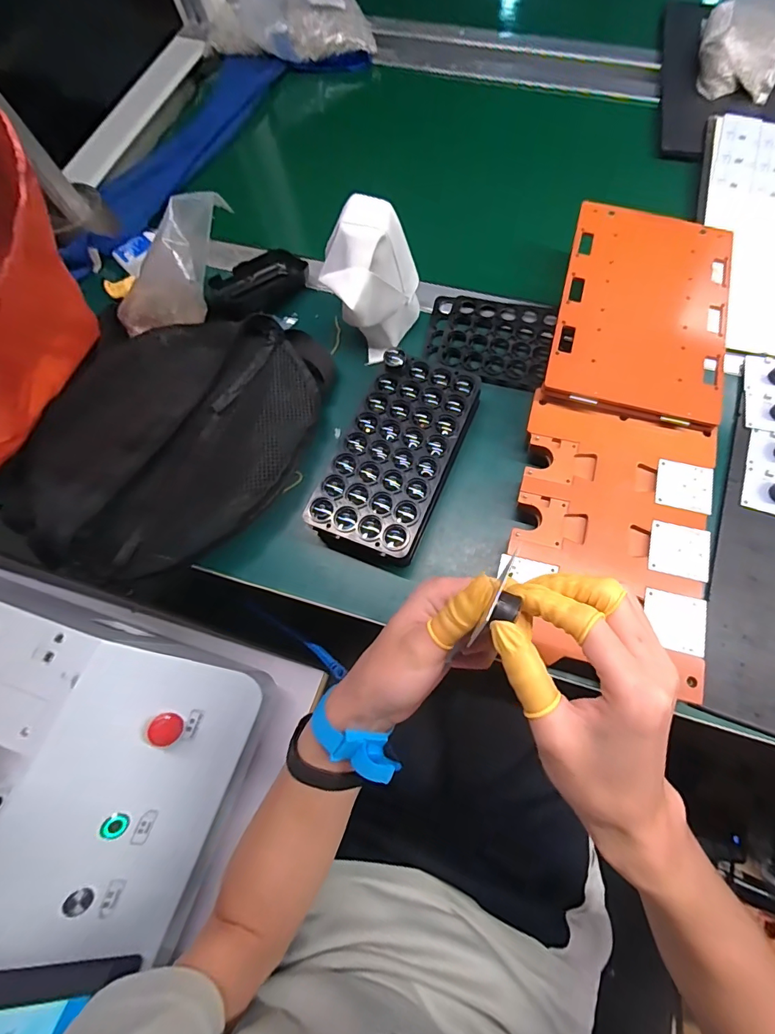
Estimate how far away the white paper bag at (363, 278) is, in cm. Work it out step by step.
Opposite edges: (340, 213), (410, 329)
Real size ≈ 13.6 cm
Apparent size = √((410 − 340)² + (329 − 213)²) = 135 px
Focal length ≈ 430 px
Depth = focal length × real size / apparent size = 430 × 13.6 / 135 = 43.3 cm
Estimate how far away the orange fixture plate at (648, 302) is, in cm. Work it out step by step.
Opposite edges: (669, 216), (628, 412)
Real size ≈ 19.6 cm
Apparent size = √((669 − 628)² + (412 − 216)²) = 200 px
Depth = focal length × real size / apparent size = 430 × 19.6 / 200 = 42.1 cm
